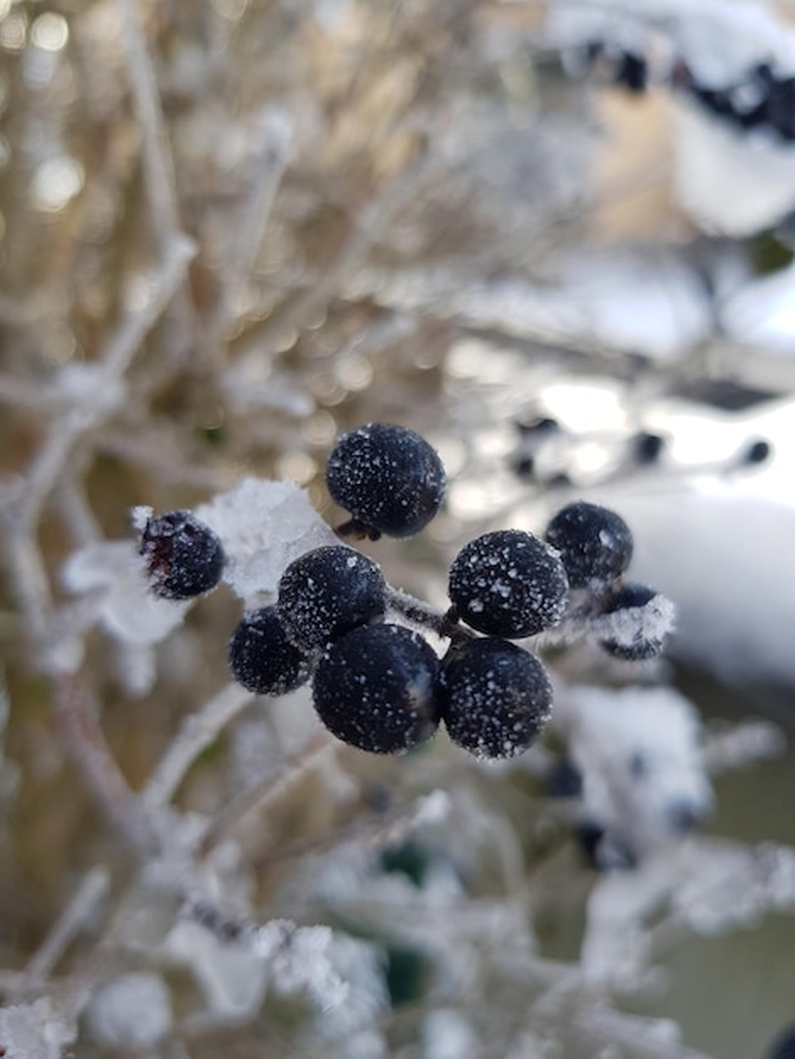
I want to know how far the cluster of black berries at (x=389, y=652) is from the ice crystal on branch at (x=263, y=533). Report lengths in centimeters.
roughly 1.7 centimeters
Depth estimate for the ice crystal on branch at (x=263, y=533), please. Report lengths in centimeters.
Roughly 9.5 centimeters from the viewpoint.
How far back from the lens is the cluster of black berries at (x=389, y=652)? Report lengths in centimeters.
Depth: 8.2 centimeters.
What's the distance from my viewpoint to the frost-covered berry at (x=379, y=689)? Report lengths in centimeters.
Depth: 8.1 centimeters.
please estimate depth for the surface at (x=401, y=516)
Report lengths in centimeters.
That's 9.0 centimeters.
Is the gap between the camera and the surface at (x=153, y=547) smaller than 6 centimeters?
no
